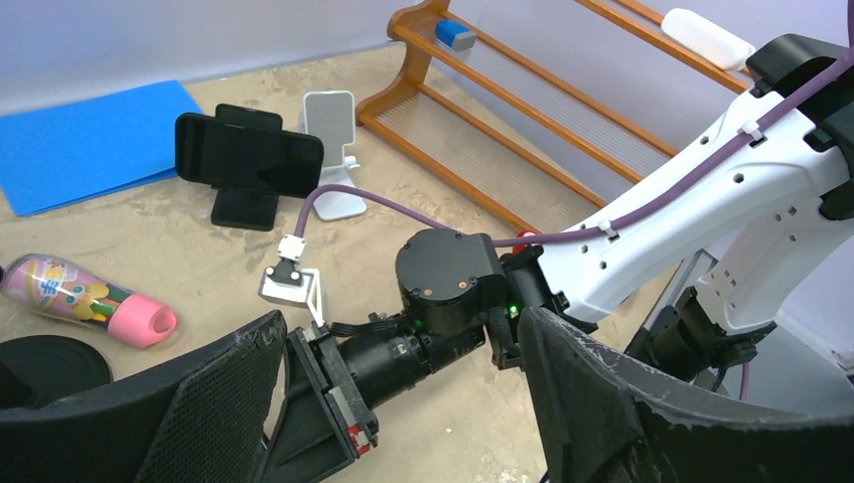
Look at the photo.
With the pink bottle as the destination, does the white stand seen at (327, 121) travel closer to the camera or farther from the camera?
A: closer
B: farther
A

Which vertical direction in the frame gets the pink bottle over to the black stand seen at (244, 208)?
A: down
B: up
B

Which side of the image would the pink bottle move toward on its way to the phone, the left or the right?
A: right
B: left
A

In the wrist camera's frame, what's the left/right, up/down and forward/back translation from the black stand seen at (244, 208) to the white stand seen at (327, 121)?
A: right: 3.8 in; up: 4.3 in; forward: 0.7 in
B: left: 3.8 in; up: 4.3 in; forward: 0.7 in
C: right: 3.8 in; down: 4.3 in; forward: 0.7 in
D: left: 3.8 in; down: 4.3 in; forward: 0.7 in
A

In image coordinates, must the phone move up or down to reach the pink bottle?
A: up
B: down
B

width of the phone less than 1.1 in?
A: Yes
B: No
B

